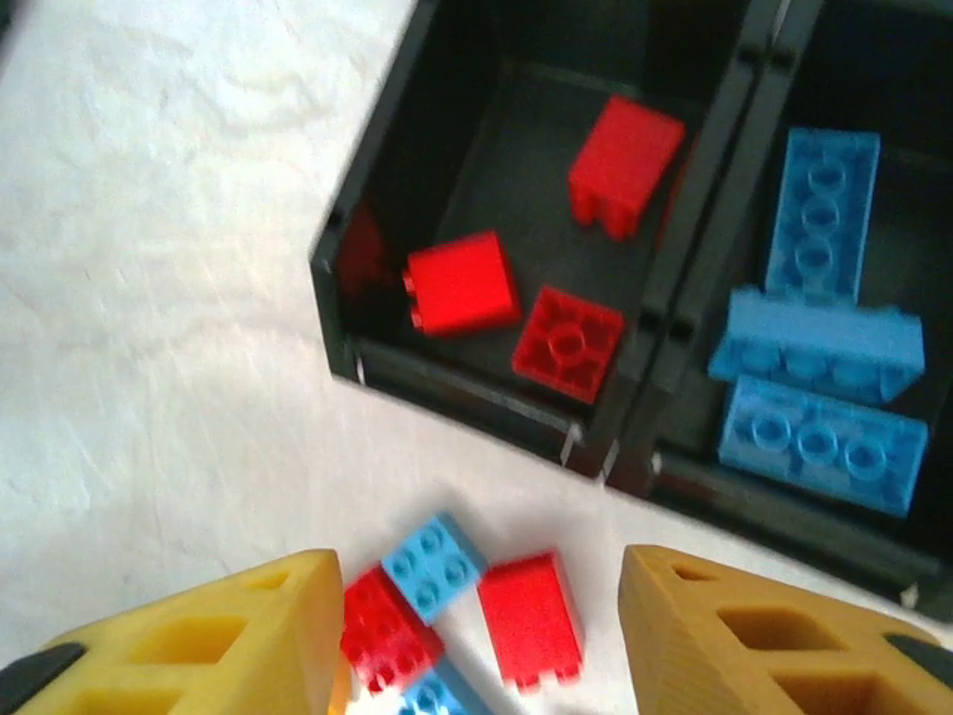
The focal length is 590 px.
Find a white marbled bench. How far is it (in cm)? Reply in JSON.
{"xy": [149, 298], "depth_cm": 31.4}
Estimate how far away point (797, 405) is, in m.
0.21
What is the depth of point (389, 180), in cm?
22.0
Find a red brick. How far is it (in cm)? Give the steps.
Position in the image: (387, 633)
Opposite edges: (347, 659), (409, 610)
Size in pixels = √((409 − 347)² + (659 − 610)²) = 79 px
Actual size ≈ 3.4 cm
Depth = focal length × actual size ÷ size in pixels = 590 × 3.4 ÷ 79 = 25.4 cm
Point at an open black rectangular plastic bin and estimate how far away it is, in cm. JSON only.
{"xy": [462, 402], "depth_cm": 22.9}
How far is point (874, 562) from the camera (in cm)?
19.0
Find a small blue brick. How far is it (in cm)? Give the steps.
Position in the image: (432, 568)
Opposite edges: (401, 594), (466, 539)
Size in pixels = √((466 − 401)² + (594 − 539)²) = 85 px
Actual size ≈ 3.5 cm
Depth = focal length × actual size ÷ size in pixels = 590 × 3.5 ÷ 85 = 24.3 cm
